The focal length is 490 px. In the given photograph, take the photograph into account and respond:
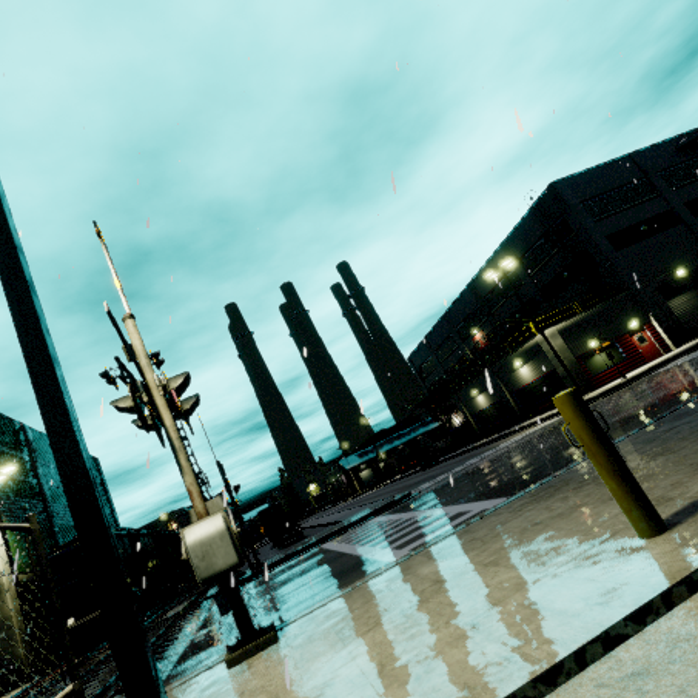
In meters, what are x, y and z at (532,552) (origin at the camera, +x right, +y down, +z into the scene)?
(1.74, 1.96, 4.90)

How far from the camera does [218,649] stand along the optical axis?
9367 mm

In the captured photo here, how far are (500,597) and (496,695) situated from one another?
1.51m

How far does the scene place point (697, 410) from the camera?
820 centimetres

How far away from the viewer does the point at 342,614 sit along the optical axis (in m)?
6.09

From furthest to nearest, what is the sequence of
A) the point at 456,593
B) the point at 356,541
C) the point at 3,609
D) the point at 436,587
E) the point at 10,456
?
the point at 10,456
the point at 3,609
the point at 356,541
the point at 436,587
the point at 456,593

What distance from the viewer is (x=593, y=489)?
6270 millimetres

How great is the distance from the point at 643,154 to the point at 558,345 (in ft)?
65.9

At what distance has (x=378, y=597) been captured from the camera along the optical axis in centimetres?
609

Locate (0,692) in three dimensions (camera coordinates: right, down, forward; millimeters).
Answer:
(-15972, 15726, 21592)

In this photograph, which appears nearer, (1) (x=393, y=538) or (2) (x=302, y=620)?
(2) (x=302, y=620)

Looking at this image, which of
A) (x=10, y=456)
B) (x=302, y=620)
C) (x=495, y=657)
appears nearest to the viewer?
(x=495, y=657)

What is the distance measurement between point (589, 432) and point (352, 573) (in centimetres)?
790

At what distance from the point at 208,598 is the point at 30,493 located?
17.2 meters

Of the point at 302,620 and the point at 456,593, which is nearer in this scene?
the point at 456,593

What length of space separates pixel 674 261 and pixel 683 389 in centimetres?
2916

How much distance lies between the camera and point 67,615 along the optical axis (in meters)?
22.8

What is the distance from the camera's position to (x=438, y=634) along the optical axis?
395 centimetres

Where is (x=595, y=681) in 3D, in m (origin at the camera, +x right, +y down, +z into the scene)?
(1.23, 1.68, 2.60)

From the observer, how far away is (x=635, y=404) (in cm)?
1632

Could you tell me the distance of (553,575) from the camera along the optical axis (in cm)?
402

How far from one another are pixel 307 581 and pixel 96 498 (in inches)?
421

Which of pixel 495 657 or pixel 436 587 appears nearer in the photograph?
pixel 495 657
